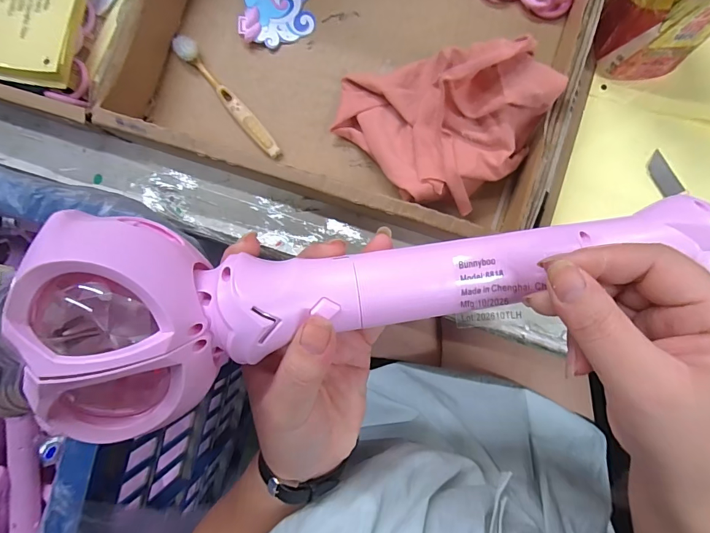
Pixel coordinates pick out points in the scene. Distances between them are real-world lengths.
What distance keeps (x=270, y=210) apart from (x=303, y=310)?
202 millimetres

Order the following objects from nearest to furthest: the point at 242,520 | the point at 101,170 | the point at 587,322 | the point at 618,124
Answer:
the point at 587,322 < the point at 242,520 < the point at 618,124 < the point at 101,170

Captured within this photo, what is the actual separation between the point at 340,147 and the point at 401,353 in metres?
0.243

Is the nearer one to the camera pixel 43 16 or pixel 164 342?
pixel 164 342

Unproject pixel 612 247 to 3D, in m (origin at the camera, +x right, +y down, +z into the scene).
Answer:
(0.111, -0.008, 0.168)

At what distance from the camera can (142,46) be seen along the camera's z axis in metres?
0.349

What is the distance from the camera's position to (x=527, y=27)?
0.343m

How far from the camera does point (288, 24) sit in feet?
1.194

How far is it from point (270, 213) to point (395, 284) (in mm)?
206

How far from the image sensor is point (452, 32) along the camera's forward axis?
0.344 metres

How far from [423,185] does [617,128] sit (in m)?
0.178

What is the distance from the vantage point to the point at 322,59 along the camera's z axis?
36.2cm

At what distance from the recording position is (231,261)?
0.186 metres

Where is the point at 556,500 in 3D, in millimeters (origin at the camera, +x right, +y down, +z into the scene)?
(160, 185, 312)

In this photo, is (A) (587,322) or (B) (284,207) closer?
(A) (587,322)

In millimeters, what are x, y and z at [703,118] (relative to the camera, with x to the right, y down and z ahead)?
(286, -121, 318)

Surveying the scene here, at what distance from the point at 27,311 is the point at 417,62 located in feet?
1.035

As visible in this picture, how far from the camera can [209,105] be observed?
1.207 feet

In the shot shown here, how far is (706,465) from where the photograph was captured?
0.150 metres

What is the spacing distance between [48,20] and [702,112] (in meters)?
0.537

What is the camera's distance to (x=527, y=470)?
1.060 feet

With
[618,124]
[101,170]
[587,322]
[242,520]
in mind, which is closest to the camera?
[587,322]

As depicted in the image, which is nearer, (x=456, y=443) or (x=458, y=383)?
(x=456, y=443)
